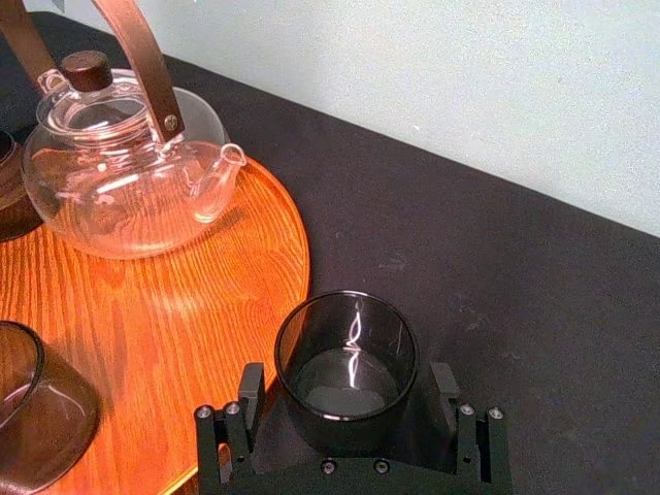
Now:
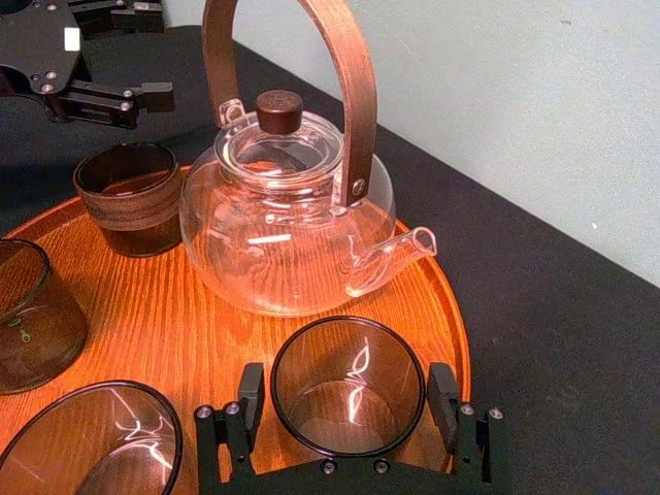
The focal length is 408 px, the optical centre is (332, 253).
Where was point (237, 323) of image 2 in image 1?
[110, 272]
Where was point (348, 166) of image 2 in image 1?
[150, 104]
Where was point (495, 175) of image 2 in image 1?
[334, 102]
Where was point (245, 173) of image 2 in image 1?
[73, 132]
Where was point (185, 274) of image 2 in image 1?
[54, 245]
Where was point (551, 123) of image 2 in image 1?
[358, 44]
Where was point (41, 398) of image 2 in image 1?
out of view
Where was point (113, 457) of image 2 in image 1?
[9, 402]
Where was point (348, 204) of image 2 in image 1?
[167, 140]
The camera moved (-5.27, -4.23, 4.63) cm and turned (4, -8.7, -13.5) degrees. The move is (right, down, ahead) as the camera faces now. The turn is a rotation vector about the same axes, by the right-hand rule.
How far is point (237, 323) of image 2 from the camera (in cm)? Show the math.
In image 1: (110, 272)
Lens distortion: small
Corrected for the turn = (110, 272) rotated by (-4, 8.7, 13.5) degrees = (182, 256)
Shift in y = 256 - 323 = -67 px
Pixels from centre = 256 - 253 = 3 px
Depth = (focal length * move down - pixels from centre * move ahead) / shift = (408 * (-4.23) - 3 * 4.63) / (-67) = (-1725.84 - 13.89) / (-67) = -1739.73 / (-67) = 26.0 cm
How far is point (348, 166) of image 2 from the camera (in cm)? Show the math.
In image 1: (150, 104)
Lens distortion: small
Corrected for the turn = (150, 104) rotated by (-4, 8.7, 13.5) degrees = (256, 113)
Shift in x = 256 - 348 = -92 px
Pixels from centre = 256 - 332 = -76 px
Depth = (focal length * move right - pixels from centre * move ahead) / shift = (408 * (-5.27) - (-76) * 4.63) / (-92) = (-2150.16 - (-351.88)) / (-92) = -1798.28 / (-92) = 19.5 cm
